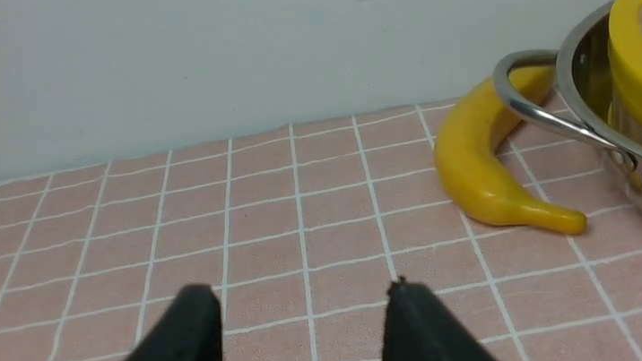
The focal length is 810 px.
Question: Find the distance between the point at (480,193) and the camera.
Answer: 44.3 cm

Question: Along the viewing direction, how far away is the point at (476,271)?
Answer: 42.5 cm

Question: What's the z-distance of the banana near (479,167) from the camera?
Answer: 45.5 cm

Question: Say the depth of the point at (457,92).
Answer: 59.2 cm

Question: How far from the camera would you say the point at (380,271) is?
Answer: 43.7 cm

